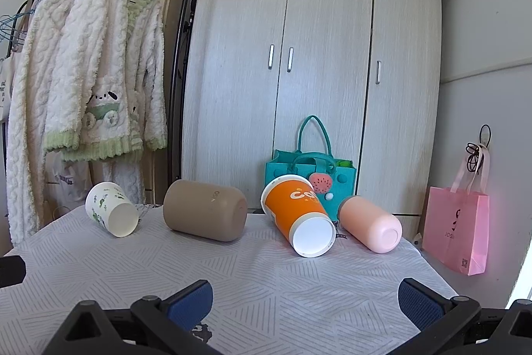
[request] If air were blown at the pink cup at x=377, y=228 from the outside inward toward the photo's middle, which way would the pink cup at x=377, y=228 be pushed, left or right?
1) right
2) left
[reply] 2
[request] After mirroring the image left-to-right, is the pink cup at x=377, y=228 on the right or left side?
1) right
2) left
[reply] 2
